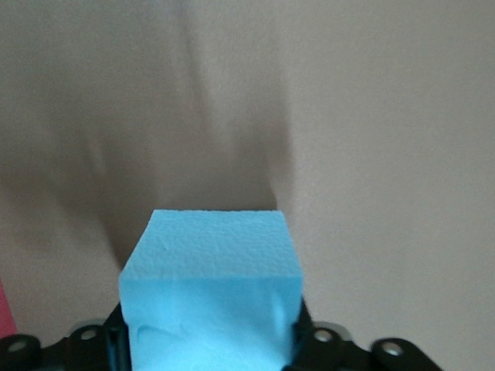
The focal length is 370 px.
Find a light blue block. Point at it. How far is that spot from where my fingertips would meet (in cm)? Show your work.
Where the fingertips would meet: pixel (215, 314), depth ~ 16.4 cm
Light blue block: pixel (211, 279), depth ~ 11.9 cm
Forward = object depth - fingertip depth = 11.9 - 16.4 = -4.5 cm
Right of the fingertips ~ 0.1 cm
Down from the fingertips ~ -2.8 cm
Straight-line distance = sqrt(forward**2 + right**2 + down**2) = sqrt((-4.5)**2 + 0.1**2 + (-2.8)**2) = 5.3 cm
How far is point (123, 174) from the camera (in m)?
0.16
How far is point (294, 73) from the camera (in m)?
0.16
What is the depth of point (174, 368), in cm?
12.8
